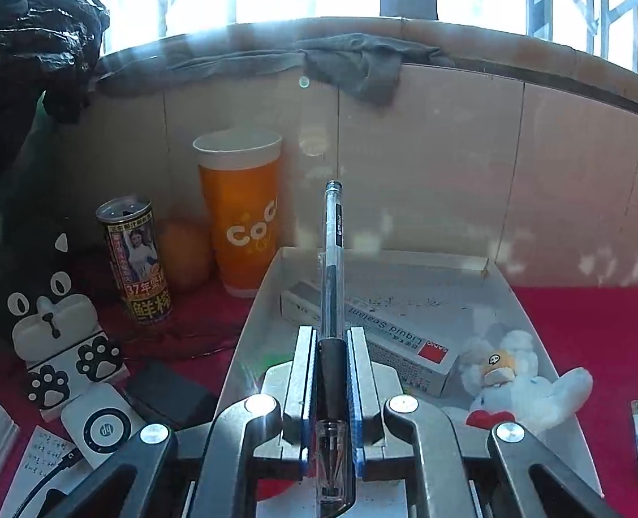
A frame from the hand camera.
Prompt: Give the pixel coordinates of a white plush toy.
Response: column 516, row 380

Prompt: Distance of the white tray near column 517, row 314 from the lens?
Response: 0.298 m.

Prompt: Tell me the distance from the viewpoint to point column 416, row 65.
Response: 0.293 m.

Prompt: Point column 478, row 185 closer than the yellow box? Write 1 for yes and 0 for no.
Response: I can't find the yellow box in this picture.

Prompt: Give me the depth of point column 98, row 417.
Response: 0.209 m.

